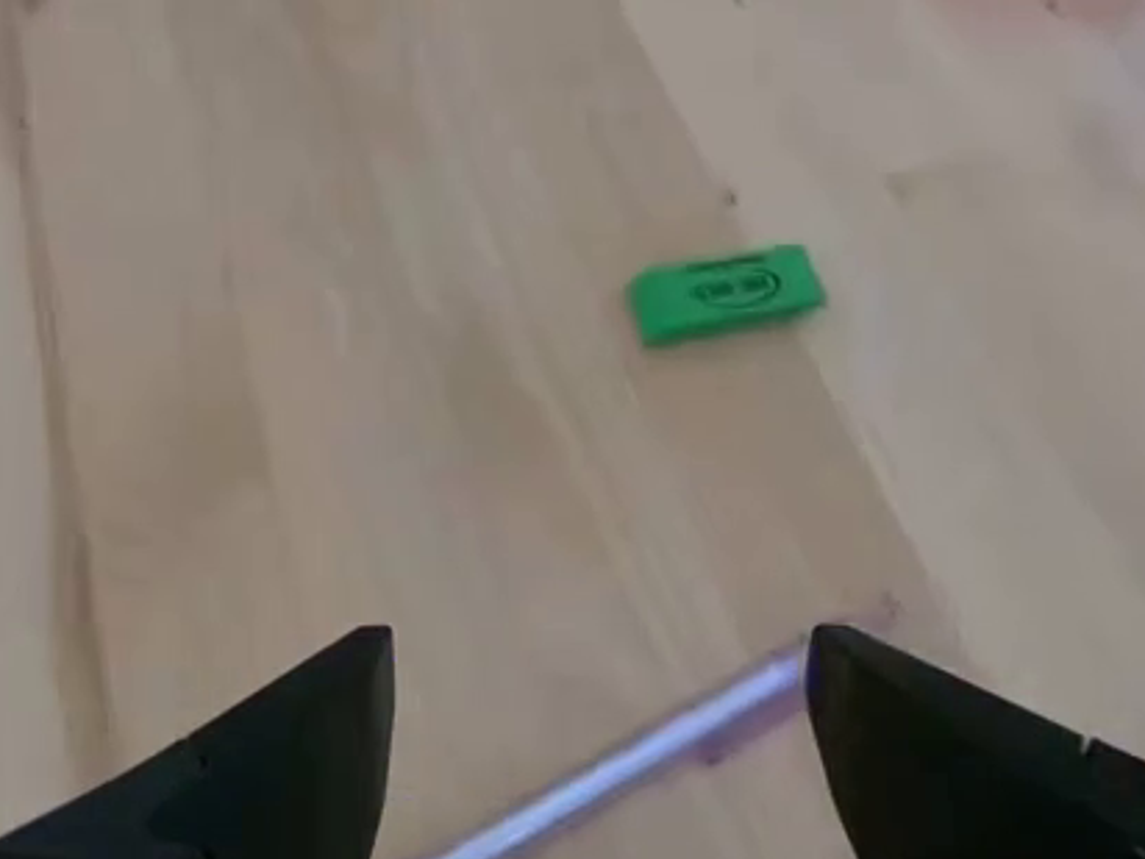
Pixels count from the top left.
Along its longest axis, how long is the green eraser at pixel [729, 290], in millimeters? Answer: 50
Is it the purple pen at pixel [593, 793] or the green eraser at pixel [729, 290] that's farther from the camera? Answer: green eraser
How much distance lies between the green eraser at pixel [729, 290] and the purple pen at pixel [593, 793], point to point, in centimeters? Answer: 13.2
